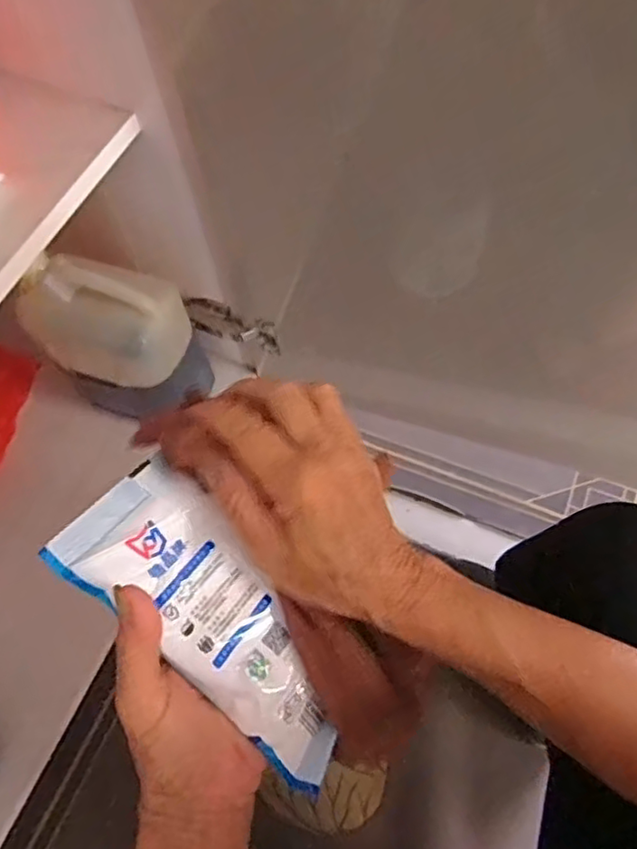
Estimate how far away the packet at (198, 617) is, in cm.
30.7
